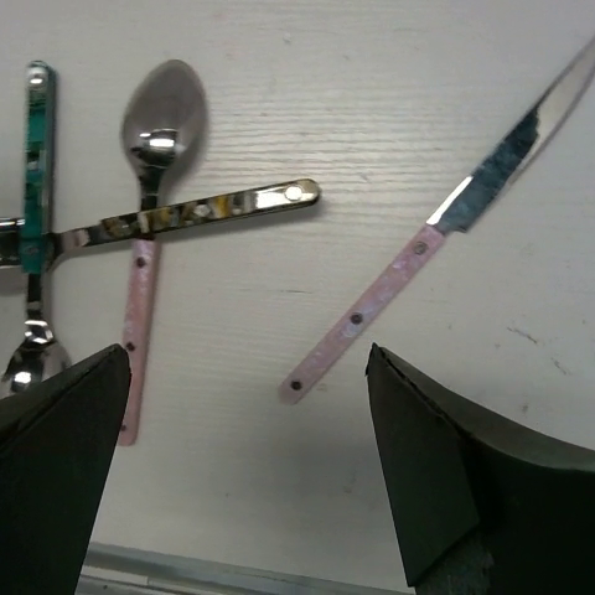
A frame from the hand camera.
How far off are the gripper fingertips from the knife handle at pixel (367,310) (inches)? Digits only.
4.4
